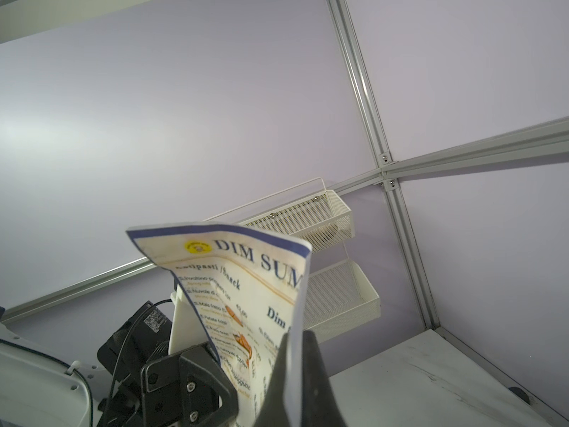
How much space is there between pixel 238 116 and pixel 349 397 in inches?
25.03

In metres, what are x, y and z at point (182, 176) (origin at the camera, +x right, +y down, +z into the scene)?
(-0.242, -0.083, 0.583)

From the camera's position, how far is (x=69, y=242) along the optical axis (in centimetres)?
57.7

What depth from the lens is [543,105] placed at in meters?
0.245

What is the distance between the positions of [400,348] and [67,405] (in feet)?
1.975

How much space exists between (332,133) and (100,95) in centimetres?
54.7

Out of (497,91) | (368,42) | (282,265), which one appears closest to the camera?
(282,265)

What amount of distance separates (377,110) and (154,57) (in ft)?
1.773

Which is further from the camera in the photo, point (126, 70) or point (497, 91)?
point (126, 70)

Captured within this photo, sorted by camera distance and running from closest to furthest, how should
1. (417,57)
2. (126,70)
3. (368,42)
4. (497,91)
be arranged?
1. (497,91)
2. (417,57)
3. (368,42)
4. (126,70)

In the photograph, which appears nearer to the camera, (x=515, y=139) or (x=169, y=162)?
(x=515, y=139)

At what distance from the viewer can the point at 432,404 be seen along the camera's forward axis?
424 millimetres

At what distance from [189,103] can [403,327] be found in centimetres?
76.4

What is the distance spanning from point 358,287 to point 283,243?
1.782ft

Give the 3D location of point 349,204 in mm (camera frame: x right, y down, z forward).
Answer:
(169, -22, 608)

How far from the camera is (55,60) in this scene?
556 mm

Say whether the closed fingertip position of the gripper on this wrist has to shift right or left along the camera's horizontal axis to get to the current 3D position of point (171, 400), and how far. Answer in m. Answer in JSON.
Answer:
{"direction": "left", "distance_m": 0.105}

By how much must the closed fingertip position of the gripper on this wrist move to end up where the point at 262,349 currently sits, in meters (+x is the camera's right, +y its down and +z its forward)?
(-0.016, 0.014, 0.025)

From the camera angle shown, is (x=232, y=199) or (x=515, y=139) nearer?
(x=515, y=139)

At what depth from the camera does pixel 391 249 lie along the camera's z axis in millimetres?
620

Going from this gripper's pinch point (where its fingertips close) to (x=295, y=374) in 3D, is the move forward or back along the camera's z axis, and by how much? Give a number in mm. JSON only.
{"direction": "back", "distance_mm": 24}

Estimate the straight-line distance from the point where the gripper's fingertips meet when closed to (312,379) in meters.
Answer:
0.027

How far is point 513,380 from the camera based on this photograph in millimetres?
420

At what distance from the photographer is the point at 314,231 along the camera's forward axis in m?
0.449

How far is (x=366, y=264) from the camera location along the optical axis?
0.619 meters

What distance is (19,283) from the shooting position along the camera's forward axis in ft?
1.890

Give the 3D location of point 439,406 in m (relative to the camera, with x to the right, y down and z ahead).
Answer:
(0.276, 0.319, 0.416)
